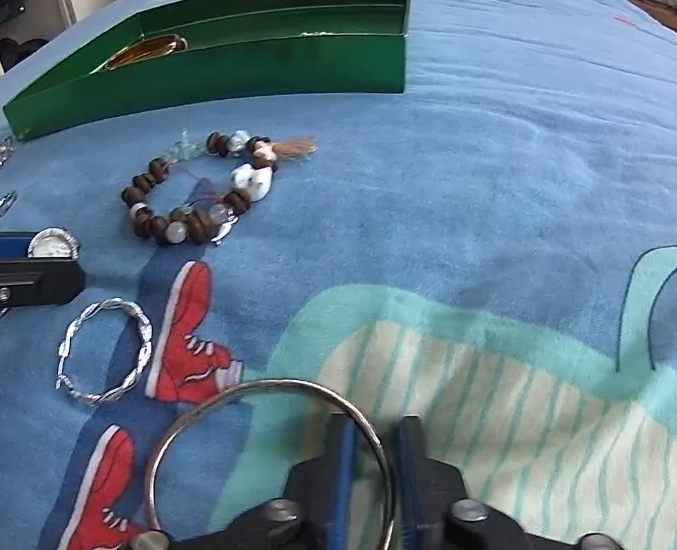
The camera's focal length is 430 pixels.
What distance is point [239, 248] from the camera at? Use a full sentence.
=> Point [239, 248] sits 0.146 meters from the camera.
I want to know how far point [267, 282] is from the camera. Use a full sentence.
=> Point [267, 282] sits 0.136 meters from the camera.
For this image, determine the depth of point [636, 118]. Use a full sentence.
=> Relative to the camera, point [636, 118] sits at a depth of 0.200 meters.
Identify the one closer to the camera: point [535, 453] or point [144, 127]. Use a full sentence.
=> Between point [535, 453] and point [144, 127], the lens is nearest to point [535, 453].
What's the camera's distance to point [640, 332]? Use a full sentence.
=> Point [640, 332] sits 0.103 meters from the camera.
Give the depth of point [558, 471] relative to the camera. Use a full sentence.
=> The depth of point [558, 471] is 0.084 meters.
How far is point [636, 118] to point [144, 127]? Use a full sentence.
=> Taking depth into account, point [636, 118] and point [144, 127] are 0.291 meters apart.
